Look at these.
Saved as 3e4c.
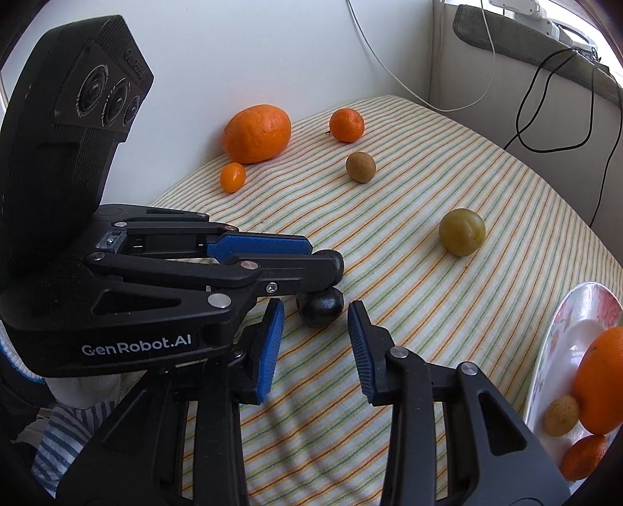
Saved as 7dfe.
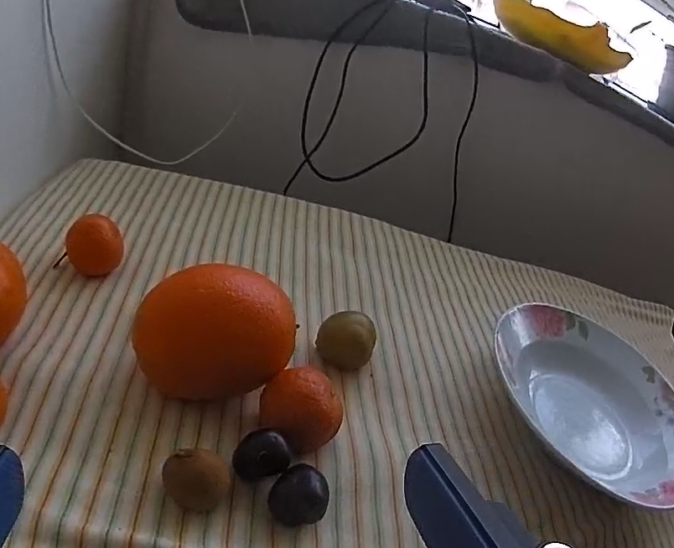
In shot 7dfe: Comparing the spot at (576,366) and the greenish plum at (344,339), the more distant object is the spot at (576,366).
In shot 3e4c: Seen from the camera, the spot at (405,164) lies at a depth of 203 mm.
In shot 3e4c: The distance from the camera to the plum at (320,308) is 116 mm.
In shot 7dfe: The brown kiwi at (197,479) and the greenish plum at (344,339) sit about 123 mm from each other.
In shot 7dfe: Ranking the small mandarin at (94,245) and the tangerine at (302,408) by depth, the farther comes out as the small mandarin.
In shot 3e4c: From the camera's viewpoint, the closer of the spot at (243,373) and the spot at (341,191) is the spot at (243,373).
